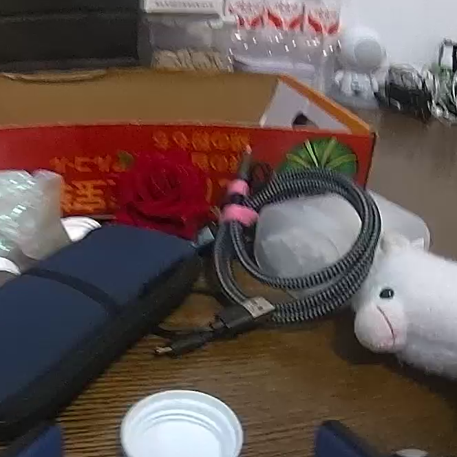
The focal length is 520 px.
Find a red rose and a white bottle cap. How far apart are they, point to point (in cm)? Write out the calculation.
Red rose: at (166, 187), depth: about 28.9 cm
White bottle cap: at (181, 443), depth: about 17.1 cm
Offset across the image: about 11.4 cm
Depth offset = 28.9 - 17.1 = 11.8 cm
Straight-line distance = sqrt(offset across the image^2 + depth offset^2) = sqrt(11.4^2 + 11.8^2) = 16.4 cm
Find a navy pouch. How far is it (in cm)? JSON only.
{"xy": [56, 325], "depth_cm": 19.4}
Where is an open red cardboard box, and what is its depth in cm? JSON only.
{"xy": [124, 153], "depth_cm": 30.3}
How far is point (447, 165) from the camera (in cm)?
52.3
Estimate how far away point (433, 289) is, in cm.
20.5
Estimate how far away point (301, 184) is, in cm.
27.0
